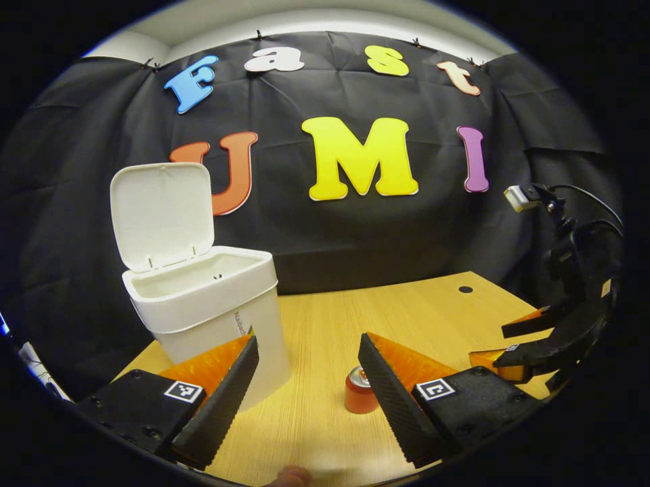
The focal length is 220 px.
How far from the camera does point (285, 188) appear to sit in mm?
591

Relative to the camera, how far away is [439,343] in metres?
0.381

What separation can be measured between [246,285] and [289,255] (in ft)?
1.342

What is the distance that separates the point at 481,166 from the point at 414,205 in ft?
1.148

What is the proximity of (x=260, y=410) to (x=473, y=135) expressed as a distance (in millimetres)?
1061

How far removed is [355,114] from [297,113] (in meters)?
0.180

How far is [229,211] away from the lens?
585 millimetres

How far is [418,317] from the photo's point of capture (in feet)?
1.648

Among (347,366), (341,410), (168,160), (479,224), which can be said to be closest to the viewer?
(341,410)

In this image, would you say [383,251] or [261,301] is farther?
[383,251]

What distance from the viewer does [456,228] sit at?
0.662 m

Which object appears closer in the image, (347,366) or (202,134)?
(347,366)

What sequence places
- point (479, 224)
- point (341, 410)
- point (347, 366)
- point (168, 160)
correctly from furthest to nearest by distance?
point (479, 224) > point (168, 160) > point (347, 366) > point (341, 410)

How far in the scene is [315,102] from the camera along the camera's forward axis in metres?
0.551

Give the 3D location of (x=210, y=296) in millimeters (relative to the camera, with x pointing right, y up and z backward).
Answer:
(-115, -61, -190)

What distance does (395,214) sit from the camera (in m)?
0.627

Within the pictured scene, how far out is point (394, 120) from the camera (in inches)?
22.48

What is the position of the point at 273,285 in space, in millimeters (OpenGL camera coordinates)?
(-67, -63, -273)

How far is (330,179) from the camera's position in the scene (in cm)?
59.1

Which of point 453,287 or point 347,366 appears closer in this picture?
point 347,366

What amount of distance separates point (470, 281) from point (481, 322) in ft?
0.913

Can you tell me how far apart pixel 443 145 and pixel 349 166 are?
36.7 cm

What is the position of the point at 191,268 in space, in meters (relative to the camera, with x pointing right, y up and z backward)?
(-0.232, -0.049, -0.325)
